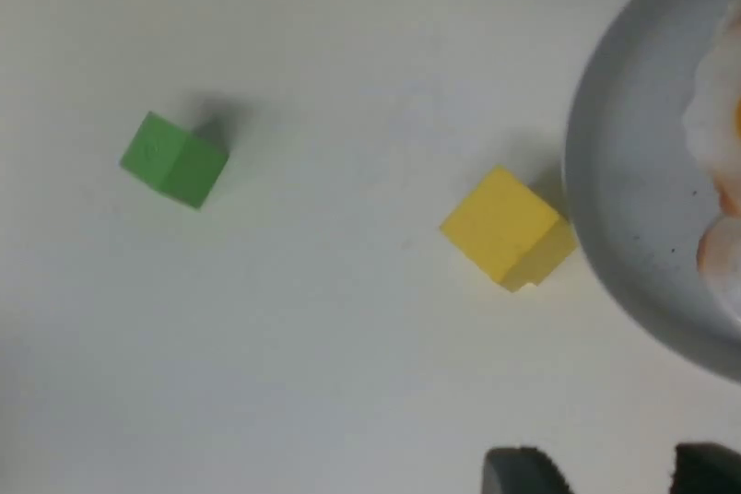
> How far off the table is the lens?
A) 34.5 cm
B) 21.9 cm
A) 34.5 cm
